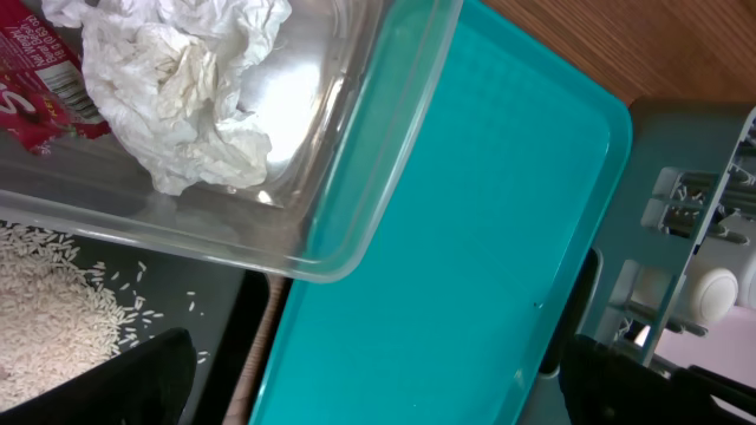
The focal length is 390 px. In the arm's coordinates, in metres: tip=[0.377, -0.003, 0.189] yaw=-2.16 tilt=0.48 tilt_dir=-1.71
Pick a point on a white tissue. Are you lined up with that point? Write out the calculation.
White tissue: at (171, 48)
Where the gripper would land: (257, 198)
Gap right in the image ≈ -0.041 m
Gap up in the image ≈ 0.087 m
Image right, in the arm's axes = (cos(yaw), sin(yaw)) = (cos(-2.16), sin(-2.16)) = (-0.556, -0.831)
Image up, in the arm's axes = (-sin(yaw), cos(yaw)) = (0.831, -0.556)
Move = gap right × image right + gap up × image up = -0.041 × (-0.556, -0.831) + 0.087 × (0.831, -0.556) = (0.095, -0.014) m
Goal = tip + move = (0.377, -0.003) + (0.095, -0.014) = (0.472, -0.017) m
Length of the move = √(0.095² + (-0.014)²) = 0.096 m
Lined up (within 0.02 m)? 0.096 ≥ 0.02, so no
